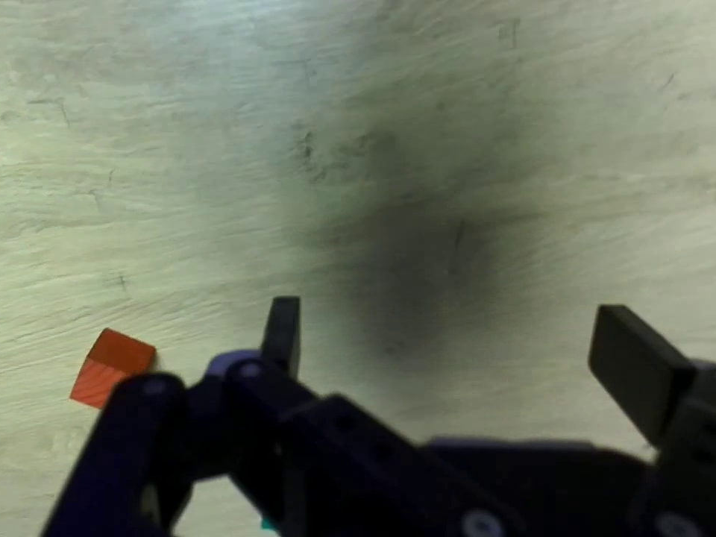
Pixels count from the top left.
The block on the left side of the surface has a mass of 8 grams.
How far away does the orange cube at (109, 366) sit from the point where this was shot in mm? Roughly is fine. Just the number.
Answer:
368
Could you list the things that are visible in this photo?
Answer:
A red-orange block, a dark gripper, a wood-grain surface and a partly hidden teal item are visible.
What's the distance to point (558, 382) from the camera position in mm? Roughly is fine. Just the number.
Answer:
450
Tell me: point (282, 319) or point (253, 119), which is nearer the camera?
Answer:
point (282, 319)
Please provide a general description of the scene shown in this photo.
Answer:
The photo looks down on a pale surface with a wood-grain pattern, with dark gripper parts along the lower portion of the view. A small red-orange block rests on the surface at the left, and a small bit of teal is just visible at the bottom edge. A soft shadow falls across the middle of the surface.
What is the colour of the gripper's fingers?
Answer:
Black
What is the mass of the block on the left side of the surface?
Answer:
The mass of the block is 8 grams.
